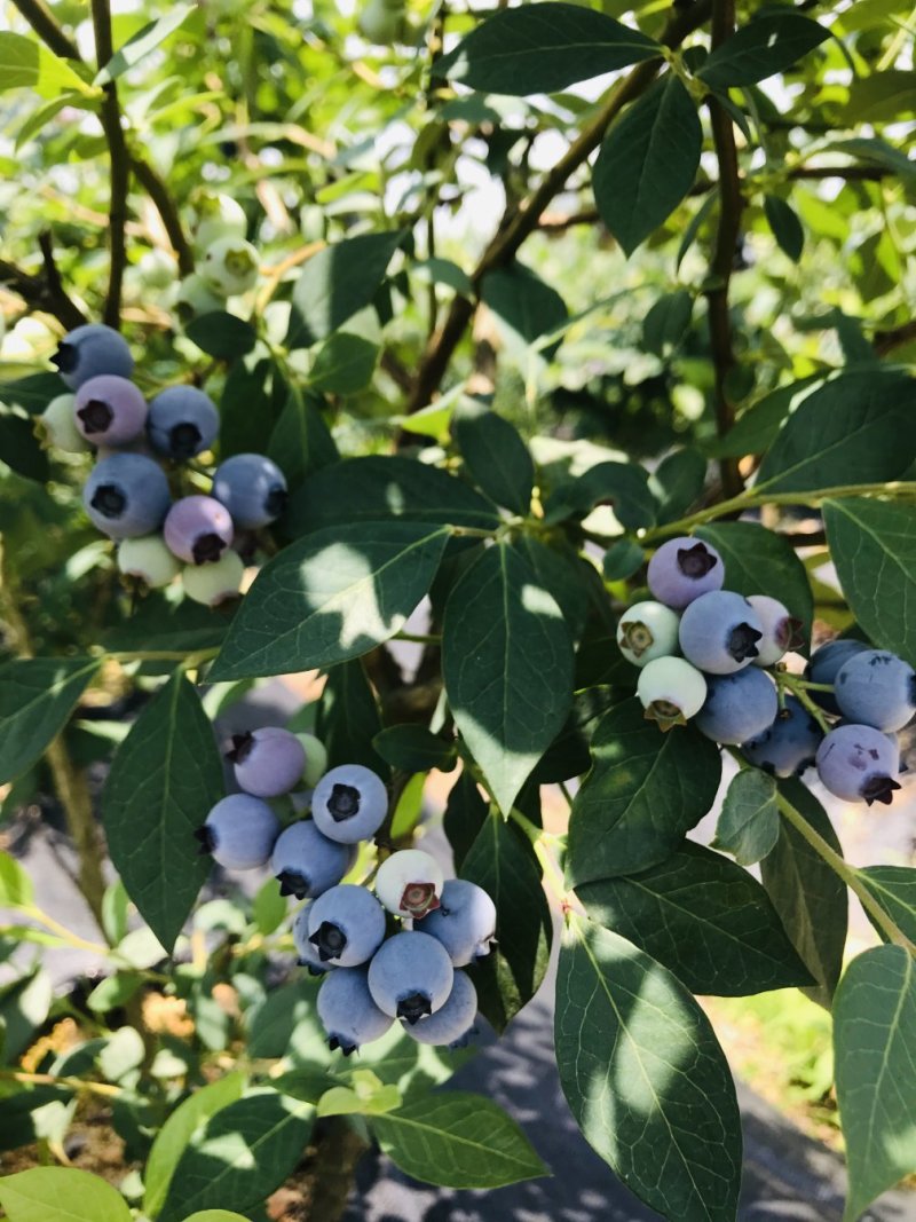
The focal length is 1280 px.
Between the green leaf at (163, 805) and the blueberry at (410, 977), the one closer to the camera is the blueberry.
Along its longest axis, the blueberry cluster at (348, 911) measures 0.067m.
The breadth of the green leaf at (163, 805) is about 0.022m.
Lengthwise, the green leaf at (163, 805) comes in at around 0.056m.
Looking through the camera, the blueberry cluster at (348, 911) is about 0.221m away.
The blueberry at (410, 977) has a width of 0.015m.
